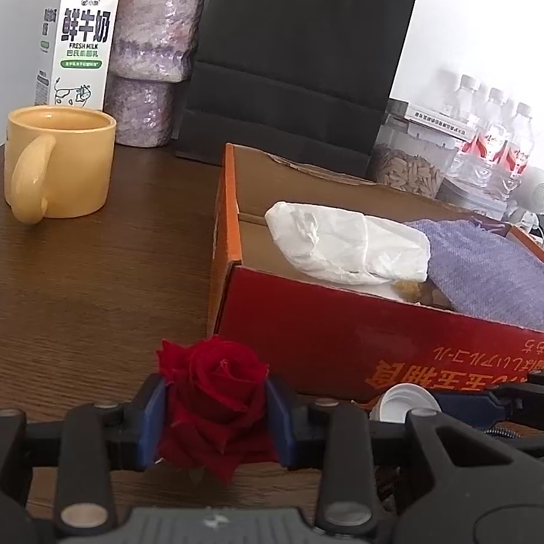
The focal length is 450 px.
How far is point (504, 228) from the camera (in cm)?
41.2
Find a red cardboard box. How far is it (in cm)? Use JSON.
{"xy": [401, 342], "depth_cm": 21.3}
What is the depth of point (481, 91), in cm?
58.8
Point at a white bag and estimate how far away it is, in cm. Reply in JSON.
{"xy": [347, 243], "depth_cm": 27.1}
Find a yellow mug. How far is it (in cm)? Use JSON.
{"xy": [58, 161], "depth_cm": 32.2}
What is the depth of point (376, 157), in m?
0.580
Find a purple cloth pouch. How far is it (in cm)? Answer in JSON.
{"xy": [497, 273], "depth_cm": 27.6}
